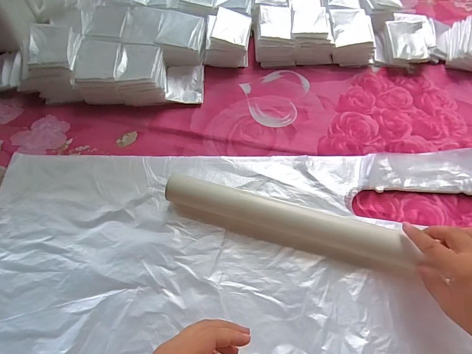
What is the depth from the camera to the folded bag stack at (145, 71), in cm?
50.6
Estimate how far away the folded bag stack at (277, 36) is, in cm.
55.4
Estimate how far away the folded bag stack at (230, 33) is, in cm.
54.6
